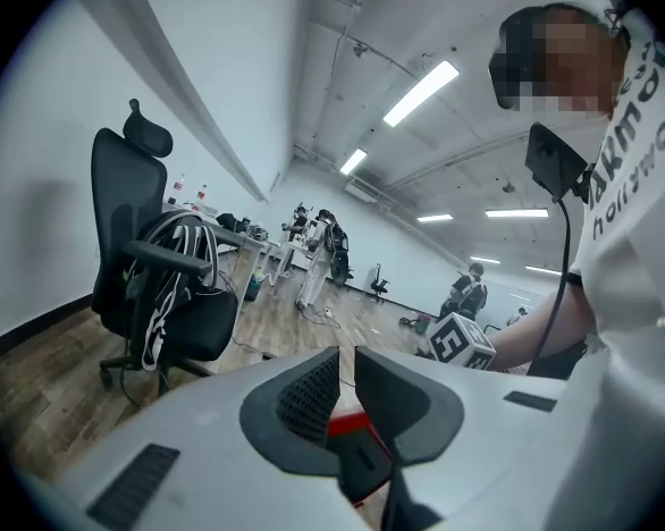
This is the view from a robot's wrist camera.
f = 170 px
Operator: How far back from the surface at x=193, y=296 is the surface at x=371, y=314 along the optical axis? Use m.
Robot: 2.82
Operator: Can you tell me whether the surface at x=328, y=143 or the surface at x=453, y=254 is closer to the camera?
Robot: surface at x=328, y=143
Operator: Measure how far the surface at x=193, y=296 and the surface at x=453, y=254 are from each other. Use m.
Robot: 7.18
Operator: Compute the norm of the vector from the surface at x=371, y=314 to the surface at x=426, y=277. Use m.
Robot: 3.38
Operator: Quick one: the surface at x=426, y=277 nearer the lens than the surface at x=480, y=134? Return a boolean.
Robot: false
